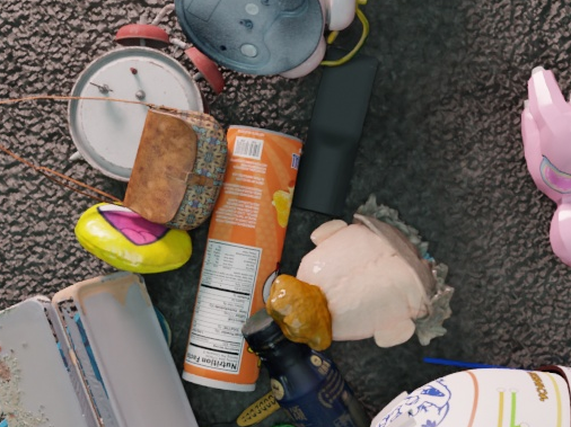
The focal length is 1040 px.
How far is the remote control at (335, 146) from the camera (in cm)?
87.6
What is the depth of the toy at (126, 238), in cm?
84.2
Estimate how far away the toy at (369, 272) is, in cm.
83.0
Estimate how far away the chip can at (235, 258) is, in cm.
85.6
